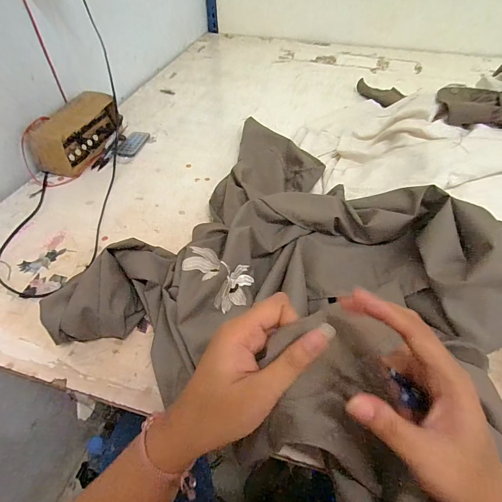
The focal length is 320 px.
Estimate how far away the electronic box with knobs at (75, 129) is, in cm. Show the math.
Endpoints: (34, 165), (114, 106)
Real size ≈ 18.9 cm
Size in the image = √((114 − 34)² + (165 − 106)²) = 99 px
Distance = focal length × real size / size in the image = 320 × 18.9 / 99 = 61.1 cm
